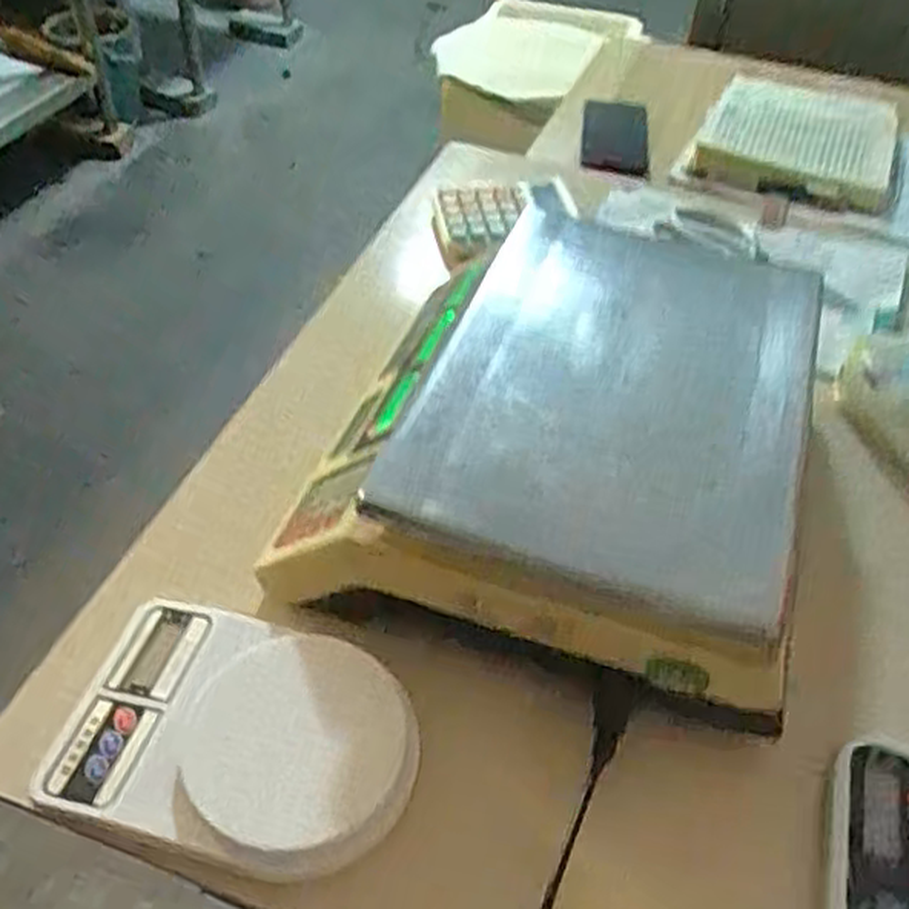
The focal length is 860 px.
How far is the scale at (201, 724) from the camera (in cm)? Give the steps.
Edges: (84, 692), (410, 794)
Physical size ≈ 18.6 cm
Size in pixels = √((410 − 84)² + (794 − 692)²) = 342 px
Distance = focal length × physical size / size in pixels = 860 × 18.6 / 342 = 46.8 cm
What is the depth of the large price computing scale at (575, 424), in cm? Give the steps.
Edges: (261, 555), (786, 687)
Physical size ≈ 36.1 cm
Size in pixels = √((786 − 261)² + (687 − 555)²) = 541 px
Distance = focal length × physical size / size in pixels = 860 × 36.1 / 541 = 57.4 cm
